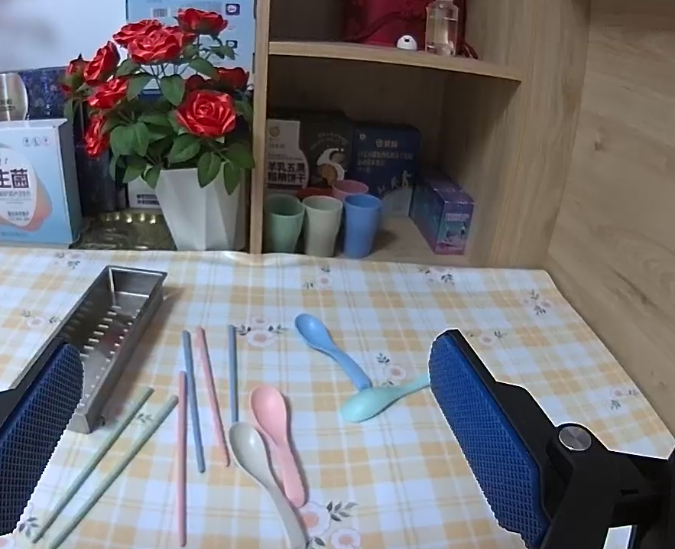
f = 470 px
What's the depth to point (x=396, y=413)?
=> It's about 20.0 in away.
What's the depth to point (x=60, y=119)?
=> It's about 28.4 in away.
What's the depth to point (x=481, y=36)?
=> It's about 30.8 in away.
